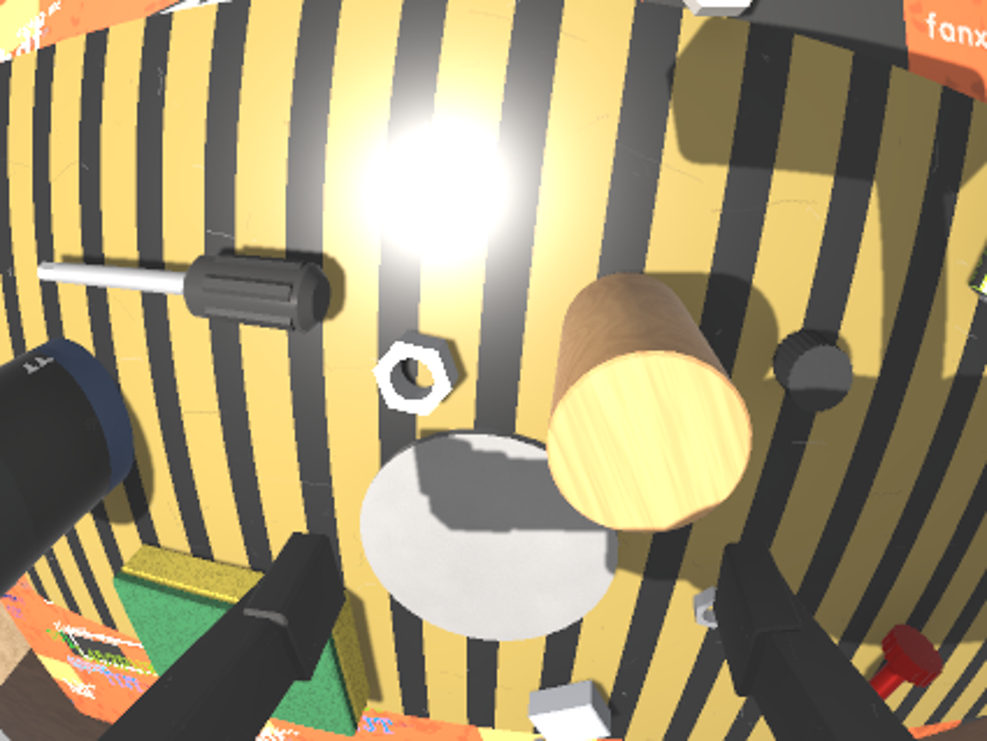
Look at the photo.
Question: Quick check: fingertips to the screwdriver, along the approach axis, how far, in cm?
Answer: 4.0

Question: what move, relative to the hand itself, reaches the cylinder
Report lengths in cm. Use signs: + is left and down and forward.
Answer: (-2.2, -4.2, -0.8)

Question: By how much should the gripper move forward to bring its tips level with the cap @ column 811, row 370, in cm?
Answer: 4.1

